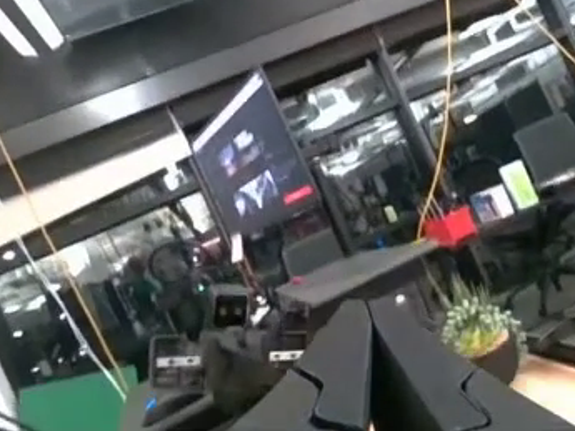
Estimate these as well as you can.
the spot at pixel x=257, y=57 z distance from camera (meters) = 4.1
depth reading for the spot at pixel x=187, y=117 (meters) = 4.1
the spot at pixel x=105, y=148 distance to camera (meters) = 4.0
